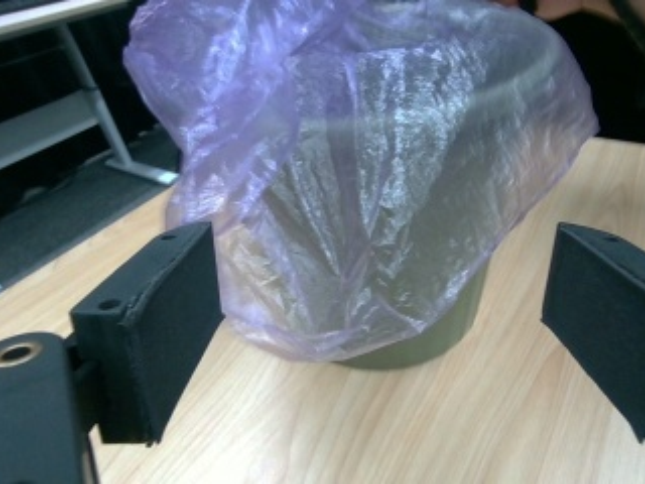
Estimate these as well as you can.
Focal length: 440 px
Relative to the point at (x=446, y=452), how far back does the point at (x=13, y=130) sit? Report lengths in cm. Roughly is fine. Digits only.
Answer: 148
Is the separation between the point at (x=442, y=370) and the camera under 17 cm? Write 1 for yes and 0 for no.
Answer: 0
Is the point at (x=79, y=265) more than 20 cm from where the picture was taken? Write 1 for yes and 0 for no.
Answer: 1
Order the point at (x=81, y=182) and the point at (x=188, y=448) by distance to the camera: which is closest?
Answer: point at (x=188, y=448)
